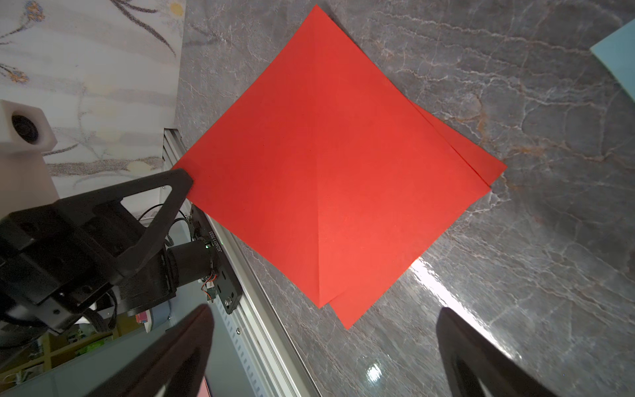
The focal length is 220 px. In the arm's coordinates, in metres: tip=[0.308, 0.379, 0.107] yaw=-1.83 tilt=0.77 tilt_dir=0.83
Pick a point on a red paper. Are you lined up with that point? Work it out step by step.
Red paper: at (331, 177)
Spot straight below the gripper: (407, 250)
Gap right in the picture ≈ -0.070 m
Gap up in the picture ≈ 0.049 m
Picture right, in the arm's axes = (cos(yaw), sin(yaw)) = (cos(-1.83), sin(-1.83)) = (-0.256, -0.967)
Picture up, in the arm's axes = (-sin(yaw), cos(yaw)) = (0.967, -0.256)
Move = gap right × picture right + gap up × picture up = -0.070 × (-0.256, -0.967) + 0.049 × (0.967, -0.256) = (0.065, 0.055) m
Goal = tip + move = (0.308, 0.379) + (0.065, 0.055) = (0.373, 0.434) m
Length of the move = √(0.065² + 0.055²) = 0.085 m
Lined up (within 0.02 m)? 0.085 ≥ 0.02, so no
